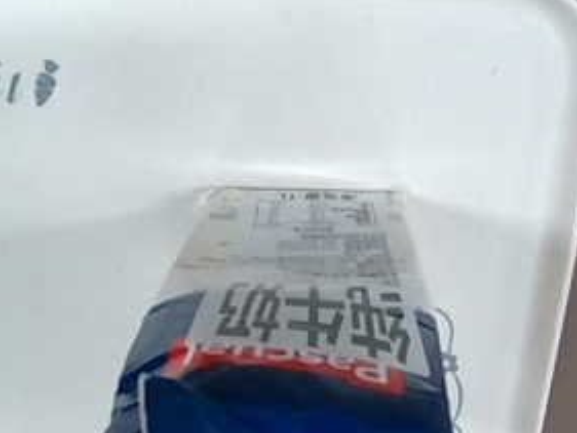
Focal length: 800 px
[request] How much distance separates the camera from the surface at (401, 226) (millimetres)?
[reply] ~240 millimetres
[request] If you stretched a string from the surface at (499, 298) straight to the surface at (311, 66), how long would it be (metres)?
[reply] ~0.111 metres
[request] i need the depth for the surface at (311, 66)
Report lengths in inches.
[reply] ~11.0 inches
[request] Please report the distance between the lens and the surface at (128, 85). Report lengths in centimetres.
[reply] ~28.9 centimetres
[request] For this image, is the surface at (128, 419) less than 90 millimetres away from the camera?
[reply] No
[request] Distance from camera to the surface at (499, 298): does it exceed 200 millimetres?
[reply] Yes
